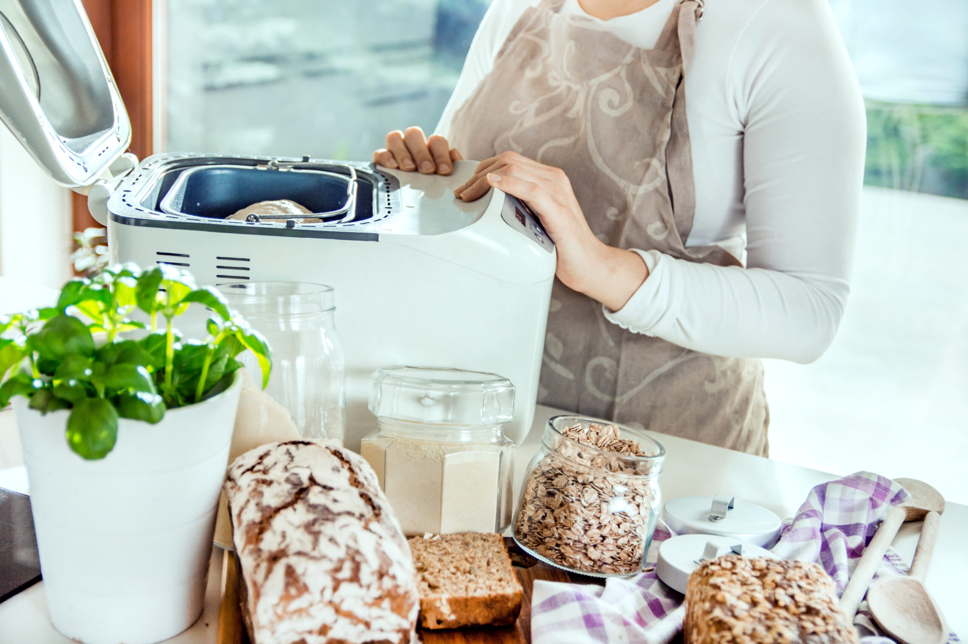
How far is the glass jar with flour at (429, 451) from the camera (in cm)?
60.4
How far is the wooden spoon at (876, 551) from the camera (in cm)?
63.6
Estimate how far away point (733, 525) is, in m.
0.651
